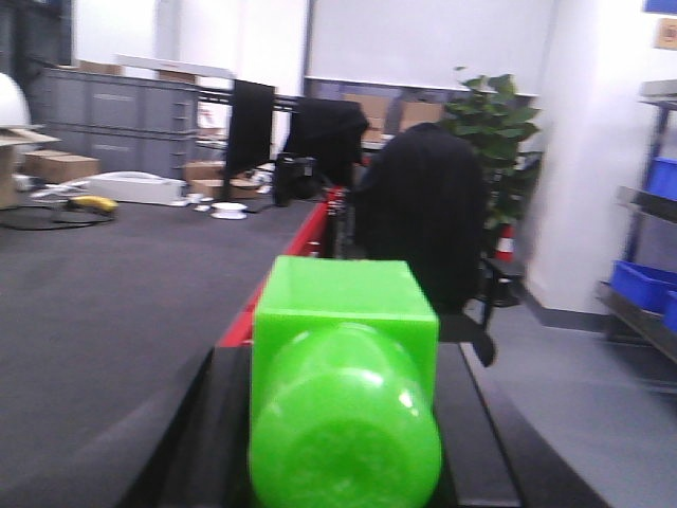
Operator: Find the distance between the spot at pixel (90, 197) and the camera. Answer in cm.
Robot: 161.3 centimeters.
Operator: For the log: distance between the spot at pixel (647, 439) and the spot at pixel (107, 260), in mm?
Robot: 2105 millimeters.
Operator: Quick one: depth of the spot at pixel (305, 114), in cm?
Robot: 249.1 centimeters.
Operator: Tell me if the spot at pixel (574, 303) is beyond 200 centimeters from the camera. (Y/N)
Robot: Y.
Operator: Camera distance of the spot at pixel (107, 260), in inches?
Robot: 46.9 inches.
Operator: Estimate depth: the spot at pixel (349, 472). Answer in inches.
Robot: 3.0 inches.
